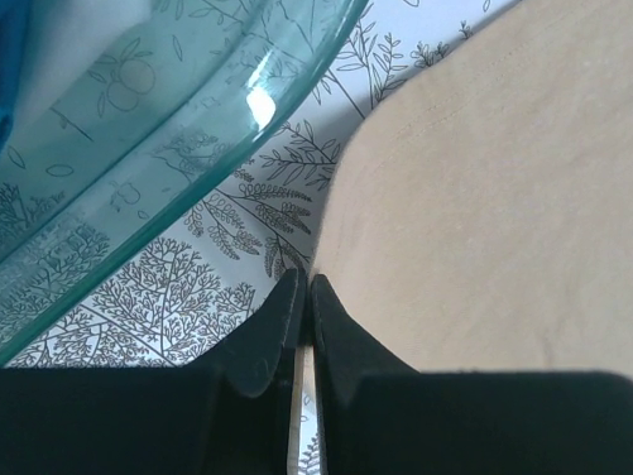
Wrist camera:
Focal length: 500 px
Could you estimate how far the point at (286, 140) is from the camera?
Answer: Looks like 17.4 cm.
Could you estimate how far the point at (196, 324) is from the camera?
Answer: Looks like 19.5 cm.
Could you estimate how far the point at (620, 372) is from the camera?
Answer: Looks like 33.4 cm.
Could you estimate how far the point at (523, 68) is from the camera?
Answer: Looks like 19.5 cm.
